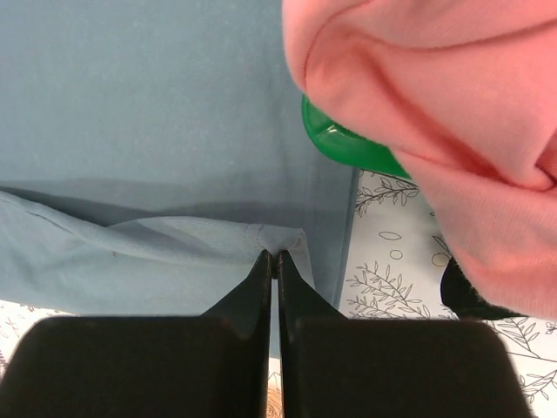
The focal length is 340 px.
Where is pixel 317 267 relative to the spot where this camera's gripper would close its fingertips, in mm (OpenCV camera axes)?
(24, 13, 49)

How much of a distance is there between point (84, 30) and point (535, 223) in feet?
0.75

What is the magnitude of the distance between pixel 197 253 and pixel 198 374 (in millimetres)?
180

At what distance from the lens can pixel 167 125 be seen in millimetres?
196

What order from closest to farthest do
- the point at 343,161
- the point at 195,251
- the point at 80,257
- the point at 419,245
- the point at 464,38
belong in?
the point at 464,38 < the point at 343,161 < the point at 419,245 < the point at 195,251 < the point at 80,257

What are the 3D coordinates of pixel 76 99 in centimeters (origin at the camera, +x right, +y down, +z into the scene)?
(-12.4, -6.9, 20.7)

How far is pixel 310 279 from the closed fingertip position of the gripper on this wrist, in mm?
56

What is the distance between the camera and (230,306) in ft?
0.28

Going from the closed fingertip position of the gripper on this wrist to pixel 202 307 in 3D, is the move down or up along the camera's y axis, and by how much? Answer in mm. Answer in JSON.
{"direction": "down", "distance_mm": 44}

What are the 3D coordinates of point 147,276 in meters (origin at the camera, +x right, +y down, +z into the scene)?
(-0.088, 0.043, 0.228)

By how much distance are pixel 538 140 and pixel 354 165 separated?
57 millimetres

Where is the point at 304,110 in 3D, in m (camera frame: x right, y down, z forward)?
(0.008, -0.034, 0.113)

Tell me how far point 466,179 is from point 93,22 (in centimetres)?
20.9

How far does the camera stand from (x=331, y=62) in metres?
0.09

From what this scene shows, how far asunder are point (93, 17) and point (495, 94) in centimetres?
20.8

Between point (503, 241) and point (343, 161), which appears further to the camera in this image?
point (343, 161)

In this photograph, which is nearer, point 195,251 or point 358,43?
point 358,43

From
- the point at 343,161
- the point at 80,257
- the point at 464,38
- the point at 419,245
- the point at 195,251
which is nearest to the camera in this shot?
the point at 464,38

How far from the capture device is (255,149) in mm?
187

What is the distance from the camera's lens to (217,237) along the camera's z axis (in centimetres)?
19.8

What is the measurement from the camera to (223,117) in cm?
18.6

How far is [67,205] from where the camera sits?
0.23 metres

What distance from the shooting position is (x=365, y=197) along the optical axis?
0.585 ft

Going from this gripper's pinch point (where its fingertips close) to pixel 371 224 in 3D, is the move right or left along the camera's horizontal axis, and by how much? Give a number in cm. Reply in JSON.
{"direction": "right", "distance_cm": 5.1}

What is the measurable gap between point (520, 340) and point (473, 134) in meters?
0.16

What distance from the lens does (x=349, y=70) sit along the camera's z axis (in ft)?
0.28

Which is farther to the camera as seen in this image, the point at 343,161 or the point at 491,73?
the point at 343,161
